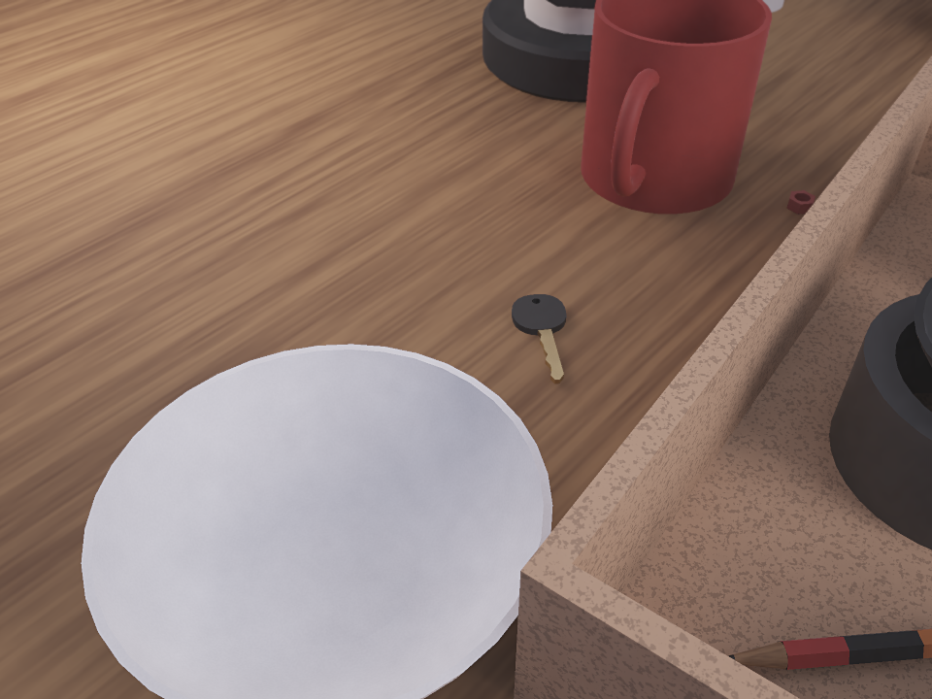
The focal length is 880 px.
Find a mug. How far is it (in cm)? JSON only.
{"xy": [679, 100], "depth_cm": 43.9}
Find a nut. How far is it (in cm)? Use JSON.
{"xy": [800, 202], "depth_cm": 48.0}
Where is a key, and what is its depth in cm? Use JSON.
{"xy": [543, 324], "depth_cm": 41.4}
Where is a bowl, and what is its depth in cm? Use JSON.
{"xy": [316, 530], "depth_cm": 33.0}
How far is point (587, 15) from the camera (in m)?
0.564
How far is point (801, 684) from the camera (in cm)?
28.5
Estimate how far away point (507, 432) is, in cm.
32.0
